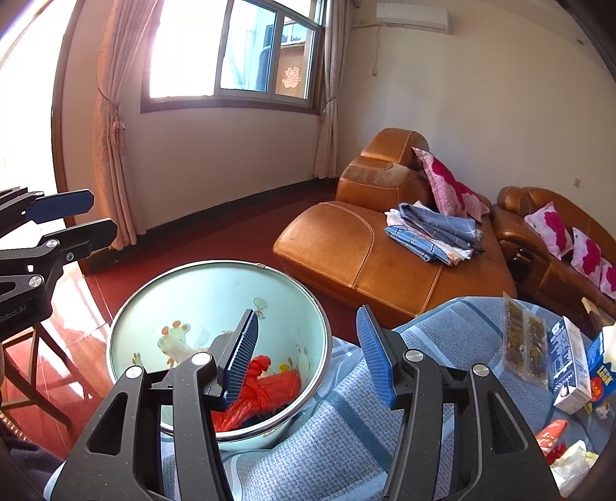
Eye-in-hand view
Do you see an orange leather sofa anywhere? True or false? True
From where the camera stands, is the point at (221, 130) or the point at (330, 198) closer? point at (221, 130)
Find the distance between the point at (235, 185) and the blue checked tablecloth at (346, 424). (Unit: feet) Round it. 6
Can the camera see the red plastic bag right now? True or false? True
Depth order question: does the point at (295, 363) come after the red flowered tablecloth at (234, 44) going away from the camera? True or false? Not found
